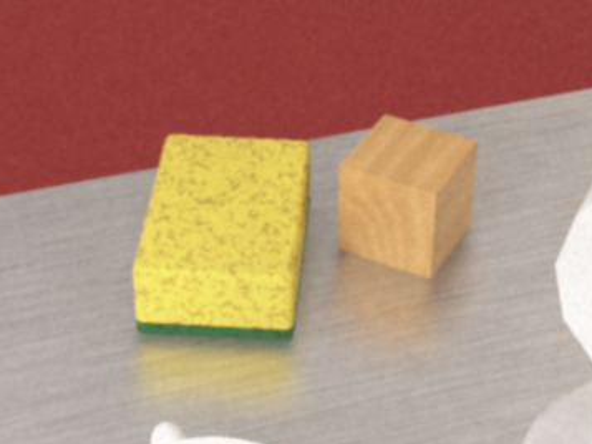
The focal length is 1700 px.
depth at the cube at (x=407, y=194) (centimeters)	82
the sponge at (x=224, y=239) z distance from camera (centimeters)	80
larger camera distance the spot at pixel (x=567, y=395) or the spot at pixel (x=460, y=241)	spot at pixel (x=460, y=241)
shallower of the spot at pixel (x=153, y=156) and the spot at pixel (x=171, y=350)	spot at pixel (x=171, y=350)
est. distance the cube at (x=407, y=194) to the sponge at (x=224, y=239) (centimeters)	9
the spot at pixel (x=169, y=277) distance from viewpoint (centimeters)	78
